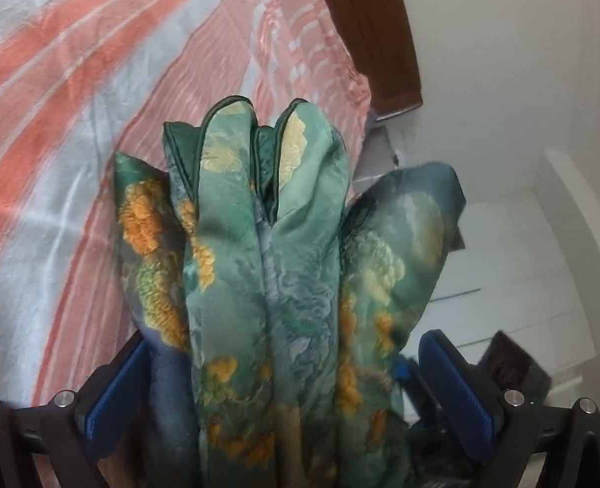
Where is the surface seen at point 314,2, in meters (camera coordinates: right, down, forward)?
(0.075, -1.054, 1.036)

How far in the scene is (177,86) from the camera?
0.179m

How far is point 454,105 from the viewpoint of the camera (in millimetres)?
1859

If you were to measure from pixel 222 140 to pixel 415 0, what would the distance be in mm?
1923

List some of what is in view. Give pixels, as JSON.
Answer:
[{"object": "thick folded cloth", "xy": [271, 263]}]

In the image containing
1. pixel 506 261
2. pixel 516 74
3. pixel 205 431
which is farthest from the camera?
pixel 506 261

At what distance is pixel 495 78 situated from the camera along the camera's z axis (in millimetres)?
1610

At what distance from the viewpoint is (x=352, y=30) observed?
134.5 centimetres

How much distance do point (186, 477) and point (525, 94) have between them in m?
2.654

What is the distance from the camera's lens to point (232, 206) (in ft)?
0.338

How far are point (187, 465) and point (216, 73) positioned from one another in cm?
28.7

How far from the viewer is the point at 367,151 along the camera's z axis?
2007mm

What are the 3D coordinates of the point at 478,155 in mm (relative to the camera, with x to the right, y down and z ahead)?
(1537, -758, 2233)

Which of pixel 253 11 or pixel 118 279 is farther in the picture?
pixel 253 11

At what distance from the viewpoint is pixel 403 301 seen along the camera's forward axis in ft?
0.390

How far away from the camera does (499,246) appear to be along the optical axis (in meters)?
2.461

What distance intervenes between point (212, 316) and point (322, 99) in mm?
1175

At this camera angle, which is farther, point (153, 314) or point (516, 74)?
point (516, 74)
